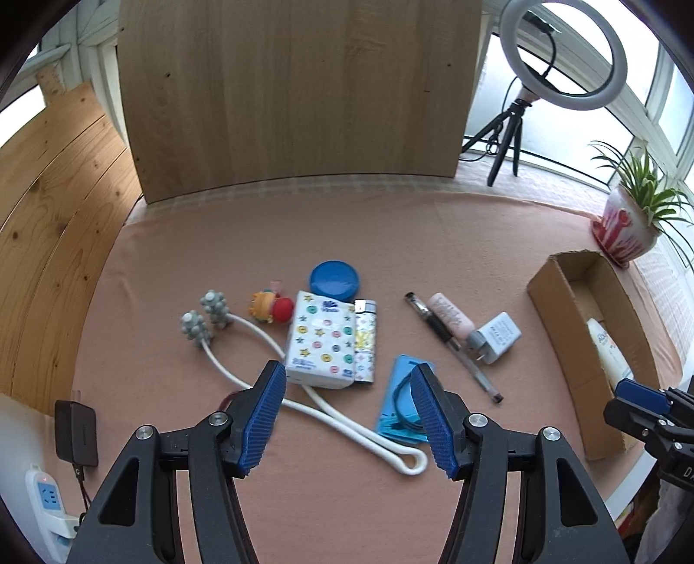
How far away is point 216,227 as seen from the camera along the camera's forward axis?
1.045 ft

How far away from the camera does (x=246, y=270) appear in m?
0.283

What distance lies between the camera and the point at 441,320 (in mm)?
251

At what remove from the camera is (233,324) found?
24.6 cm

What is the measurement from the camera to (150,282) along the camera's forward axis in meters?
0.264

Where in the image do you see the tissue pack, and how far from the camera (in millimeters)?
(320, 339), 209 millimeters

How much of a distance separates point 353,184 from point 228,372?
1.040 ft

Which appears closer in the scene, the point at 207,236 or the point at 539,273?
the point at 539,273

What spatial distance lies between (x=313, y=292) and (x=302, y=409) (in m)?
0.113

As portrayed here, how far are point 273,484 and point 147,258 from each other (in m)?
0.312

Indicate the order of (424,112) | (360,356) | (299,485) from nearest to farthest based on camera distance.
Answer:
(299,485) < (360,356) < (424,112)

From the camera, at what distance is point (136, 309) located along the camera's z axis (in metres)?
0.242

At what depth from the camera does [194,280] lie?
270 mm

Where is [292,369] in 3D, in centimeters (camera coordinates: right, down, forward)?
(-4.1, 5.5, 19.0)

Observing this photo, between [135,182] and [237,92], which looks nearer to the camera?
[237,92]

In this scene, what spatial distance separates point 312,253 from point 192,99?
0.976 feet

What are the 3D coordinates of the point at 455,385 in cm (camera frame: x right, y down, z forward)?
(10.1, 8.5, 22.7)

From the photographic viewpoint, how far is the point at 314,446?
0.192 m
